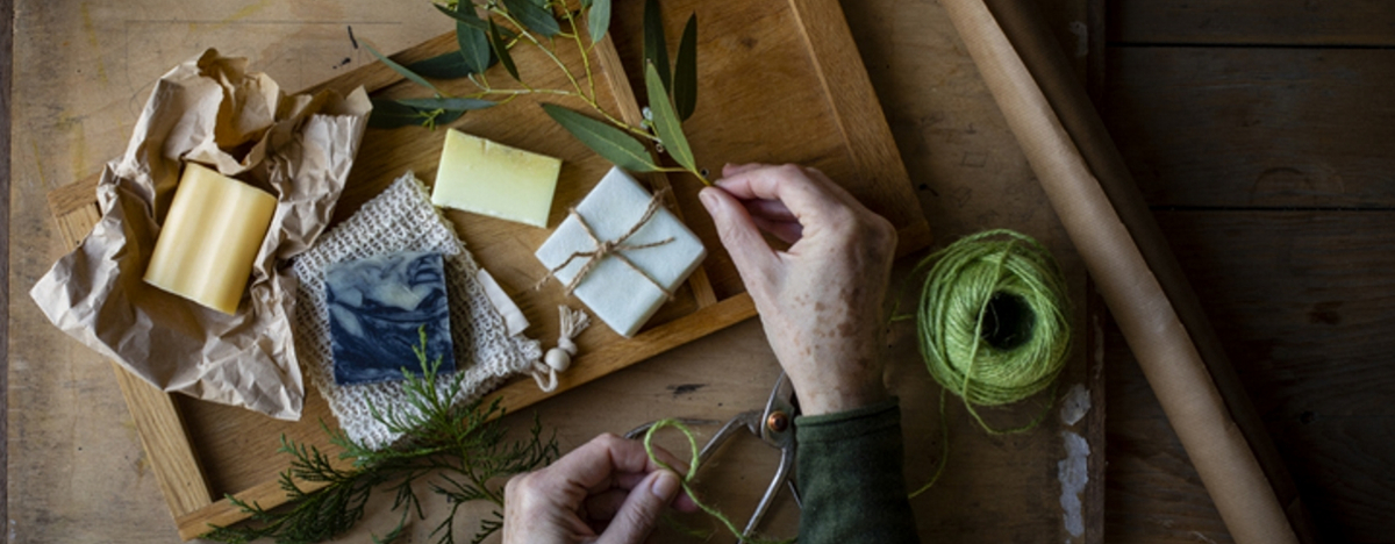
Now find how far the woven mesh soap bag at (463,293) is from the soap wrapped in paper at (141,205). Measure in cm. Round it. Digits only.

19

How far does the woven mesh soap bag at (463,293) lie from the point of view of this shot in cm? Round it. Digits only.

59

In this picture, how far from the camera is the soap wrapped in paper at (141,205) in cm? Round it. Digits only.

57

